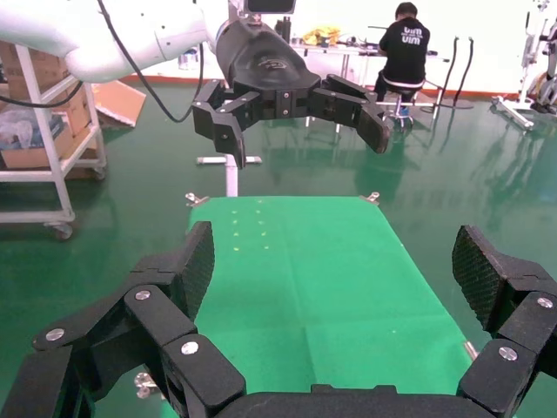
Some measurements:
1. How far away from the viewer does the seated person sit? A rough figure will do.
Somewhere near 3.6 m.
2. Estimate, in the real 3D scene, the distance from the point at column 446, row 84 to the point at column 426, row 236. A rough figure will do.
I'd say 3.0 m.
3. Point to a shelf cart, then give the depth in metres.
column 59, row 175, 2.0 m
